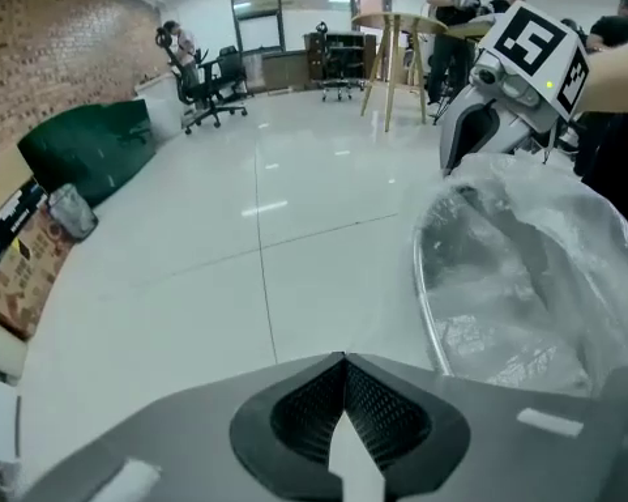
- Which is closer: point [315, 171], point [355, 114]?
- point [315, 171]
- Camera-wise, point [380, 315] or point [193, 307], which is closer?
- point [380, 315]
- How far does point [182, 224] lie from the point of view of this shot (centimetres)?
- 65.9 centimetres
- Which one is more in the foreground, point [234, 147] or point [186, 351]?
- point [186, 351]
